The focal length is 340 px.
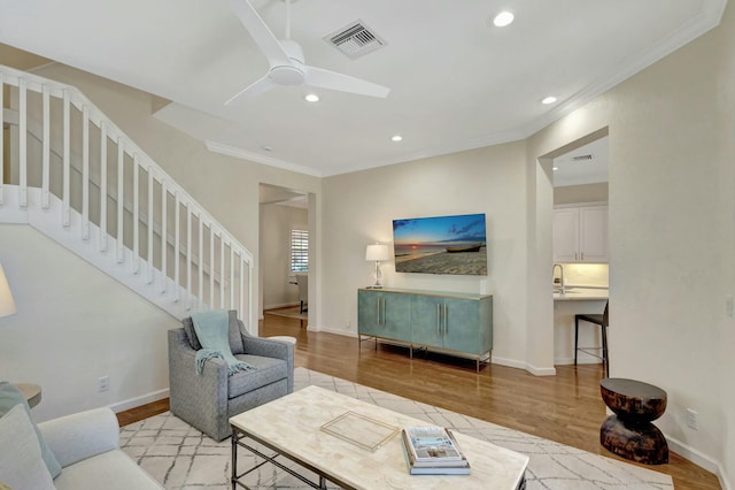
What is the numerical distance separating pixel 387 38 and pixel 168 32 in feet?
4.80

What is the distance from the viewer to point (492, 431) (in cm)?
268

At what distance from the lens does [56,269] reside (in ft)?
8.68

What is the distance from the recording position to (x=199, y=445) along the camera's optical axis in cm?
243

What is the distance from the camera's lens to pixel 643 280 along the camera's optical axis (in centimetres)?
261

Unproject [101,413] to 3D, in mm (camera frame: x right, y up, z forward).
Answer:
(-1335, -845, 1702)

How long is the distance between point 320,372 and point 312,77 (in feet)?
10.5

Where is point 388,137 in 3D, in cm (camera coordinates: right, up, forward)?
(27, 139, 438)

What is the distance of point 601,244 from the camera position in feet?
18.5

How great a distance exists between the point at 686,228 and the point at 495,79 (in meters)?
1.79

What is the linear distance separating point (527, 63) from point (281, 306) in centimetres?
765

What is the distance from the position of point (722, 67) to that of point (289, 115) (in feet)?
11.2

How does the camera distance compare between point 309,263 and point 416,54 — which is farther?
point 309,263

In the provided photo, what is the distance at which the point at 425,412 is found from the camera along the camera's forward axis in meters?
3.01

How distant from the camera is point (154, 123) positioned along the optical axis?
4.07m

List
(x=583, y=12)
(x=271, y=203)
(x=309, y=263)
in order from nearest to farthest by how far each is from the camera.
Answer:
1. (x=583, y=12)
2. (x=309, y=263)
3. (x=271, y=203)

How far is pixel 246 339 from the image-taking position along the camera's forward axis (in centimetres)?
321

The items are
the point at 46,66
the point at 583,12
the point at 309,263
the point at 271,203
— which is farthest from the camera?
the point at 271,203

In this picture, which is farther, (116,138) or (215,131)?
(215,131)

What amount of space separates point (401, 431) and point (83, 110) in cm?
345

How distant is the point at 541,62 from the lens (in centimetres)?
263

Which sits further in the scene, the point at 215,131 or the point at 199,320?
the point at 215,131

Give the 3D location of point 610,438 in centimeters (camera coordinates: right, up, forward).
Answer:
(175, -140, 245)
